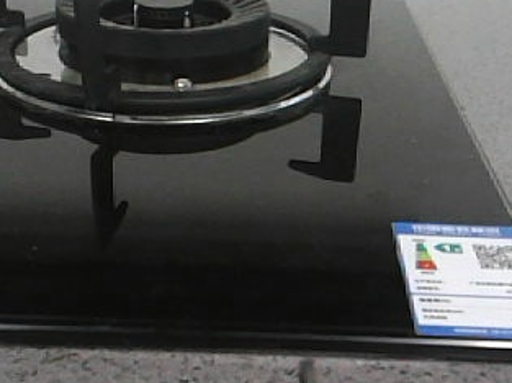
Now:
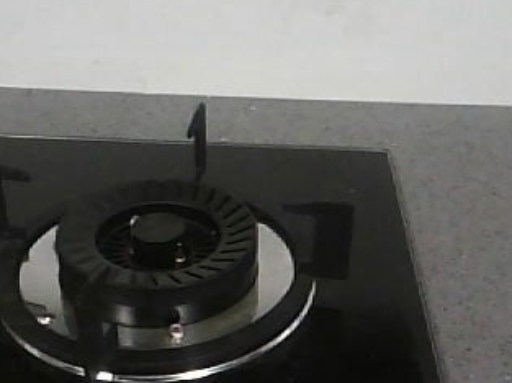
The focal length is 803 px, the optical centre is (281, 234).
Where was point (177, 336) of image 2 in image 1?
[184, 88]
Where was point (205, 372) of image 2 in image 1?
[214, 117]
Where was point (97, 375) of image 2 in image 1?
[97, 115]
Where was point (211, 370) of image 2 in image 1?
[221, 116]
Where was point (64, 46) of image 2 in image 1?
out of view
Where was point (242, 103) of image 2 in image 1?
out of view
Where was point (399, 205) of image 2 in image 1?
[418, 33]
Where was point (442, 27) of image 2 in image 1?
out of view
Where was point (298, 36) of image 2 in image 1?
out of view
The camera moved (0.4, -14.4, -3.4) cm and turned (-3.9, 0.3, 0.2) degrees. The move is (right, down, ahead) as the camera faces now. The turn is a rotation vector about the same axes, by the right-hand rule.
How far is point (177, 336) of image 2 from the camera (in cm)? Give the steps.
In image 1: (184, 88)
Lens distortion: small
Corrected for the turn = (184, 88) rotated by (3.9, -0.3, -0.2) degrees = (178, 31)
Shift in y = 31 − 336 = -305 px
Pixels from centre = 31 − 234 = -203 px
Depth = (focal length × move down − pixels from centre × move ahead) ÷ shift = (803 × (-14.4) − (-203) × (-3.4)) ÷ (-305) = (-11563.2 − 690.2) ÷ (-305) = -12253.4 ÷ (-305) = 40.2 cm
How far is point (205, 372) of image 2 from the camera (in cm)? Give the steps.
In image 1: (214, 117)
Lens distortion: small
Corrected for the turn = (214, 117) rotated by (3.9, -0.3, -0.2) degrees = (208, 61)
Shift in y = 61 − 372 = -311 px
Pixels from centre = 61 − 234 = -173 px
Depth = (focal length × move down − pixels from centre × move ahead) ÷ shift = (803 × (-14.4) − (-173) × (-3.4)) ÷ (-311) = (-11563.2 − 588.2) ÷ (-311) = -12151.4 ÷ (-311) = 39.1 cm
